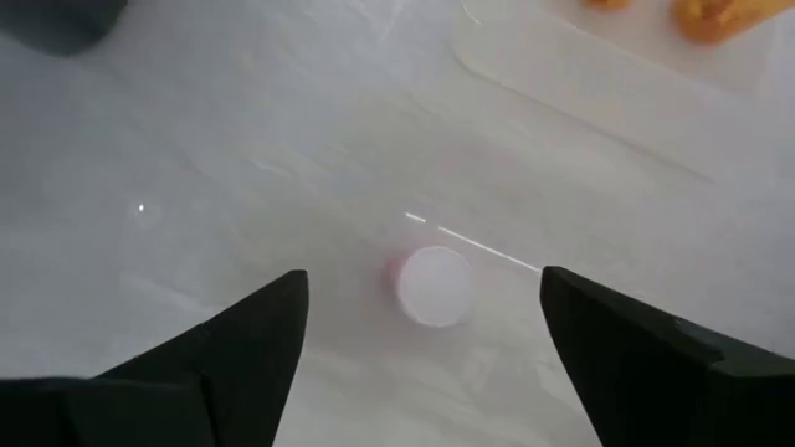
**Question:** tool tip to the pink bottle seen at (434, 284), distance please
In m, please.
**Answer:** approx 0.027 m

